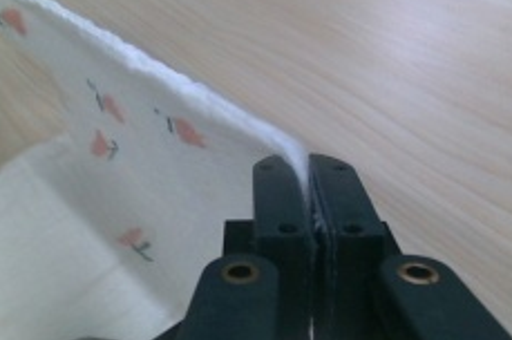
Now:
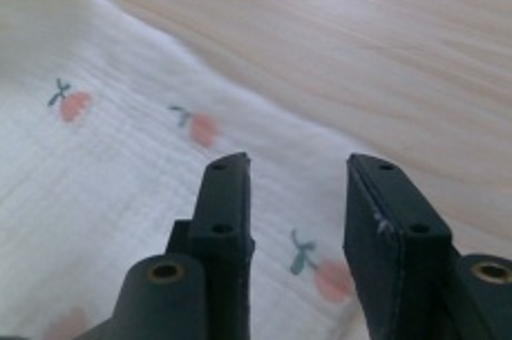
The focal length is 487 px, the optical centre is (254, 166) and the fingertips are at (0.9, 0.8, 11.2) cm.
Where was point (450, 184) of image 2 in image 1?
out of view
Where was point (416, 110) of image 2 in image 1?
out of view
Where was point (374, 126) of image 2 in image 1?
[498, 186]
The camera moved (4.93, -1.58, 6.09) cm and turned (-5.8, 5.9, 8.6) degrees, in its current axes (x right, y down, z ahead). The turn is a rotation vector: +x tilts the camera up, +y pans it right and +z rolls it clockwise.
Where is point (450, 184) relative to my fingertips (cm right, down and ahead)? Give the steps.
In image 1: out of view, so can't triangulate
Estimated depth ≈ 17.7 cm
Right of the camera = (x - centre x) · depth / focal length = (450 - 254) · 17.7 / 487 = 7.1 cm
Down from the camera = (y - centre y) · depth / focal length = (184 - 166) · 17.7 / 487 = 0.7 cm
Offset = (right, down, depth) - fingertips = (7.1, 0.7, 17.7) - (0.9, 0.8, 11.2) = (6.2, -0.1, 6.5) cm
Between the fingers? no
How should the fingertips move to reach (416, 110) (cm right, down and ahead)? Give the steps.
In image 1: out of view, so can't triangulate
Estimated depth ≈ 19.7 cm
Right of the camera = (x - centre x) · depth / focal length = (416 - 254) · 19.7 / 487 = 6.6 cm
Down from the camera = (y - centre y) · depth / focal length = (110 - 166) · 19.7 / 487 = -2.3 cm
Offset = (right, down, depth) - fingertips = (6.6, -2.3, 19.7) - (0.9, 0.8, 11.2) = (5.7, -3.1, 8.5) cm
Between the fingers? no
